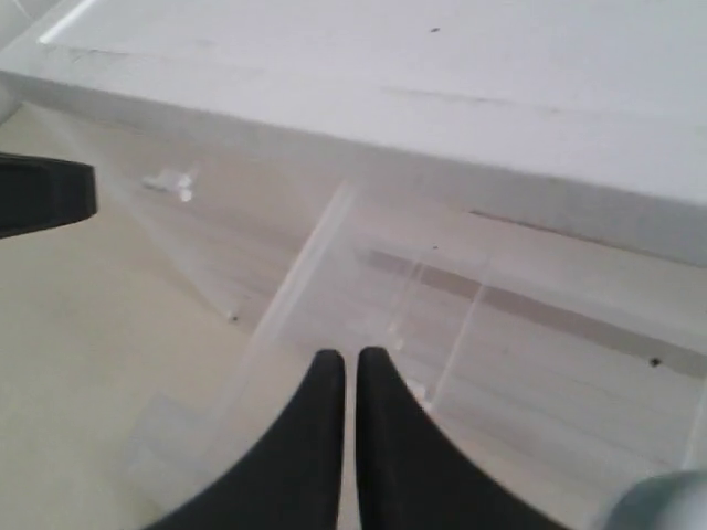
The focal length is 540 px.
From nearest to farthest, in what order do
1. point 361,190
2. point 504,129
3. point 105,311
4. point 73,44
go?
1. point 504,129
2. point 361,190
3. point 73,44
4. point 105,311

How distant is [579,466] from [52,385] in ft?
1.301

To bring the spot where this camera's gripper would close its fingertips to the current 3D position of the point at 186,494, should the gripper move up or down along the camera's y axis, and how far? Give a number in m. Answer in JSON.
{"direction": "down", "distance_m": 0.130}

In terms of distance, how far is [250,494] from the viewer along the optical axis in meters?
0.066

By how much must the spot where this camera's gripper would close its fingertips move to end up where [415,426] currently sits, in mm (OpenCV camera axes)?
(11, -3, -36)

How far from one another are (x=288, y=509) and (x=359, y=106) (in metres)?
0.108

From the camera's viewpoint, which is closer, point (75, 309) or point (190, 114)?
point (190, 114)

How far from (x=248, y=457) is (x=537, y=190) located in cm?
8.0

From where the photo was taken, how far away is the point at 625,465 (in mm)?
283

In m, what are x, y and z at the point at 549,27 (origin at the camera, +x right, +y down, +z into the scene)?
(0.052, -0.056, 0.142)

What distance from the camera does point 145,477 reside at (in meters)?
0.371

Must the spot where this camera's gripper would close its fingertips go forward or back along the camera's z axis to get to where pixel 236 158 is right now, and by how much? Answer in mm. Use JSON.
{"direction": "forward", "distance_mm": 68}

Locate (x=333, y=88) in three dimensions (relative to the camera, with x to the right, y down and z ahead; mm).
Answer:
(-5, -44, 156)

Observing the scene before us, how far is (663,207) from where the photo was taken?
0.103m

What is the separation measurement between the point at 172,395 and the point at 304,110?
0.316 meters

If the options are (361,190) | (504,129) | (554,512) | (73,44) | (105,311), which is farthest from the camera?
(105,311)

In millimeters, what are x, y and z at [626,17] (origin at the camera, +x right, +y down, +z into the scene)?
(68, -55, 135)

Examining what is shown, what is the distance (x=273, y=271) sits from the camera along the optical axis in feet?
0.976

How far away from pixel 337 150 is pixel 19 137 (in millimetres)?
744

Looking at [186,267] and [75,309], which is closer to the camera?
[186,267]

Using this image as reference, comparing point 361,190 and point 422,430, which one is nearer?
point 422,430

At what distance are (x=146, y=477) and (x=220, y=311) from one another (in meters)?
0.123

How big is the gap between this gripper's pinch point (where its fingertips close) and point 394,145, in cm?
5.8

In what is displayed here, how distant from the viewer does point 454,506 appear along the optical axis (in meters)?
0.064

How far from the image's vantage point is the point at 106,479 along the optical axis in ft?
1.244

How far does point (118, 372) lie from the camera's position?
1.425ft

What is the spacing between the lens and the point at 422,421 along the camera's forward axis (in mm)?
86
